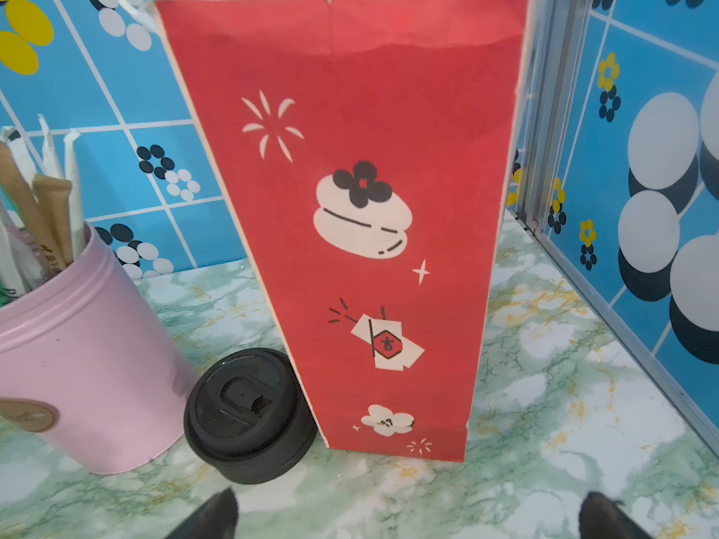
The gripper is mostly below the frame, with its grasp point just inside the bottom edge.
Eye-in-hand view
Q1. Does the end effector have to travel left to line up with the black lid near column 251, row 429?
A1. yes

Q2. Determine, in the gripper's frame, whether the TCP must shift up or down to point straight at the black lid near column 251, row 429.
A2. down

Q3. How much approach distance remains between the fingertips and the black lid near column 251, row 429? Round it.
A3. 12 centimetres

